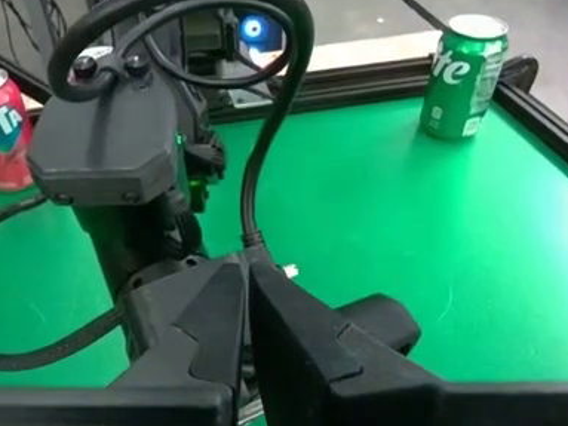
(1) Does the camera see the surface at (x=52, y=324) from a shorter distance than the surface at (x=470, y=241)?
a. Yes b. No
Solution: a
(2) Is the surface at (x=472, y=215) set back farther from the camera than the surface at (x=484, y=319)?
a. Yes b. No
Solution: a
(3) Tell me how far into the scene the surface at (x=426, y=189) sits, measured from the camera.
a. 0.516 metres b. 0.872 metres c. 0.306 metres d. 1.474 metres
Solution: a
